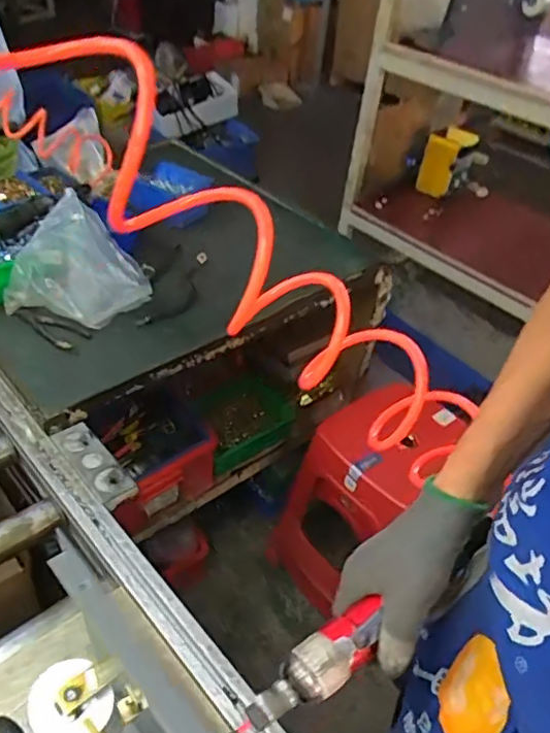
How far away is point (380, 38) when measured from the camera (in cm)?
198.6

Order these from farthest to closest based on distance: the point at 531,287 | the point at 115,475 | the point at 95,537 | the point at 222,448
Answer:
the point at 531,287 → the point at 222,448 → the point at 115,475 → the point at 95,537

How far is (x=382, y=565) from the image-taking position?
1.539 feet

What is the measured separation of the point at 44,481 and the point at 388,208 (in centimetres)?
182.7

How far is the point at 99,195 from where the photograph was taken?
1.30m

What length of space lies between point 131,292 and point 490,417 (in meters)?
0.69

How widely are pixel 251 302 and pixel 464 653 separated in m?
0.31

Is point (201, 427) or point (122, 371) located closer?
point (122, 371)

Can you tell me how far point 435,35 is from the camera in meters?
2.14

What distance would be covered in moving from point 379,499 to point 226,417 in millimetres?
443

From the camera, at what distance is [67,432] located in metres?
0.86

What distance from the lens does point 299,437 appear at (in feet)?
4.74

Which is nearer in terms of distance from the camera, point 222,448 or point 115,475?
point 115,475

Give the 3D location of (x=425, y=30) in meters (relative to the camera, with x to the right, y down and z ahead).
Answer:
(0.474, -1.067, 2.100)

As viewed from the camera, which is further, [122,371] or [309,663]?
[122,371]

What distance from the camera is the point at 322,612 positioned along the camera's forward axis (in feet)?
4.51

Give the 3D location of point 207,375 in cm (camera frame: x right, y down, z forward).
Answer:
(-15.6, 2.4, 138.3)

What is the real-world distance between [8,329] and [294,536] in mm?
795

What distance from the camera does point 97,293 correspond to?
3.262 feet

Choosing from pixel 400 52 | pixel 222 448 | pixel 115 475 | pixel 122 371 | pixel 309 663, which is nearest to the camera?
pixel 309 663

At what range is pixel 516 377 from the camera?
0.47m

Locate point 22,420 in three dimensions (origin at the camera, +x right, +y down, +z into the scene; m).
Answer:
(-0.375, 0.080, 0.867)

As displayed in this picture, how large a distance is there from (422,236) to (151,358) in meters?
1.47
